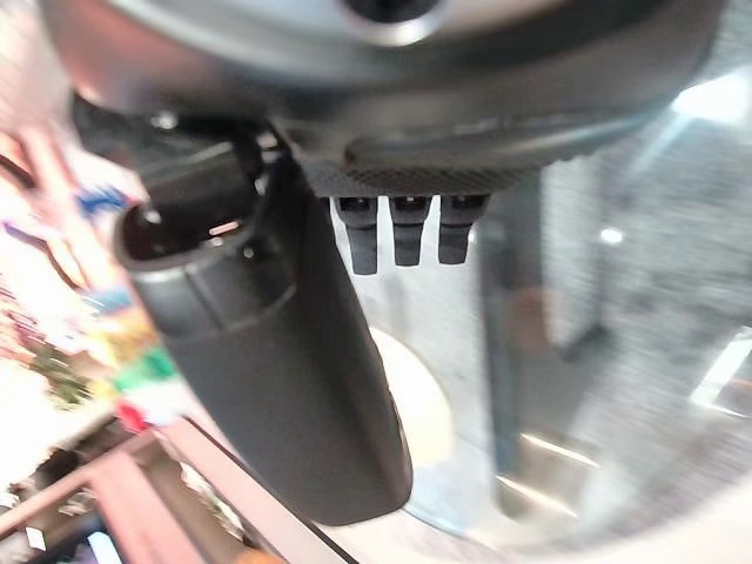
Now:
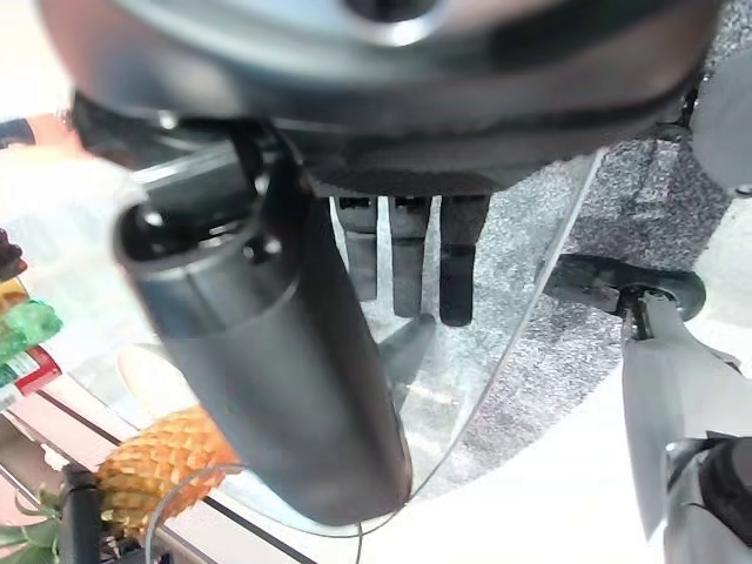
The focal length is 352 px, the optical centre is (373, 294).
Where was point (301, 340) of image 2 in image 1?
on the gripper
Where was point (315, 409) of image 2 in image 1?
moved
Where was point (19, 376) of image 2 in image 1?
hidden
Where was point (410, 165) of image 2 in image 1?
on the gripper
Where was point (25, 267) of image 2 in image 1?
hidden
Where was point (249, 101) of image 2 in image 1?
on the gripper
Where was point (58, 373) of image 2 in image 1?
hidden
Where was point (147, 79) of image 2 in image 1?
on the gripper
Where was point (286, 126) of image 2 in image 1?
on the gripper
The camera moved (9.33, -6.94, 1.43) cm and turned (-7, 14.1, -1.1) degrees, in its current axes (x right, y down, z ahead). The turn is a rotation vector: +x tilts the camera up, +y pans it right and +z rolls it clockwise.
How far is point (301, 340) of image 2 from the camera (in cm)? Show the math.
In image 1: it moves with the camera, so can't triangulate
Depth by eye: about 5.7 cm
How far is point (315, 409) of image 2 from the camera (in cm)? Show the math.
In image 1: it moved, so can't triangulate
Depth by eye: about 6.5 cm
